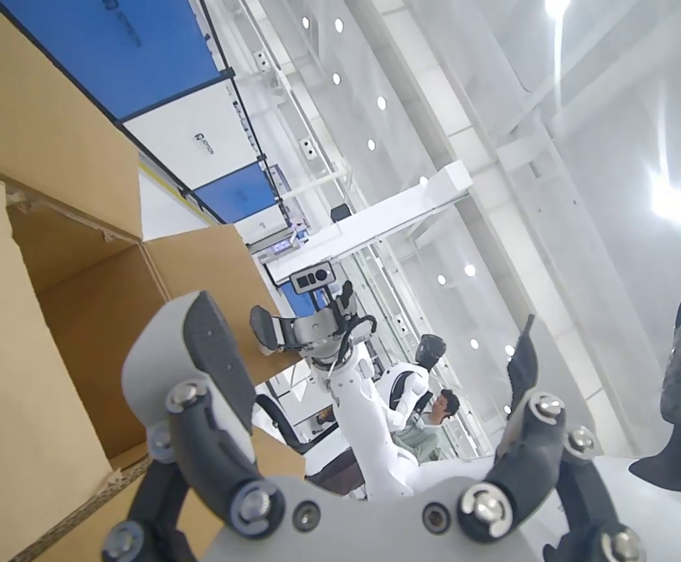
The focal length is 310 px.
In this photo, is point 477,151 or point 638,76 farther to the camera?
point 477,151

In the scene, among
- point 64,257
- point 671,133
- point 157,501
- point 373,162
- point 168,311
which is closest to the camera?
point 157,501

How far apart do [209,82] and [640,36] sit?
13.024 ft

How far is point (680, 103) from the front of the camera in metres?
2.438

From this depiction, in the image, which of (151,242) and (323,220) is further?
(323,220)

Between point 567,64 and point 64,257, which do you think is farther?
point 567,64

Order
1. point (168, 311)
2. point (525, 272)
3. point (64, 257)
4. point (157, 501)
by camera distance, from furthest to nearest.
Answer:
point (525, 272), point (64, 257), point (168, 311), point (157, 501)

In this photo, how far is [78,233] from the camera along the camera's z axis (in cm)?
32.6

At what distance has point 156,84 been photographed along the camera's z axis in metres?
2.468

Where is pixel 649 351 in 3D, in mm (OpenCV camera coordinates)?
(4206, 949, 3606)

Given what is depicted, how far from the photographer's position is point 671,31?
223.6cm

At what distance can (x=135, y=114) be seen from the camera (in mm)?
2659

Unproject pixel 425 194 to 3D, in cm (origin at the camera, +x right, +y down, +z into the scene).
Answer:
(139.4, -141.3, 499.9)

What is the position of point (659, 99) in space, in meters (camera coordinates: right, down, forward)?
(3.120, -1.830, 2.586)

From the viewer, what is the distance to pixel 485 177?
14.909 feet

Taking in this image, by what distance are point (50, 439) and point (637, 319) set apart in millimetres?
5429

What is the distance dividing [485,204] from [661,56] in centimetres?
246.7

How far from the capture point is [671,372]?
357 mm

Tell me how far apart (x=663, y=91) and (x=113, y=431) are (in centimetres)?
450.4

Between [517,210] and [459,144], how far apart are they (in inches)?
52.60

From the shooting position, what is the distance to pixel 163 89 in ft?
8.298

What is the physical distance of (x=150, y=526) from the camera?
67 mm

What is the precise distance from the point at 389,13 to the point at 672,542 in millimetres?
6110
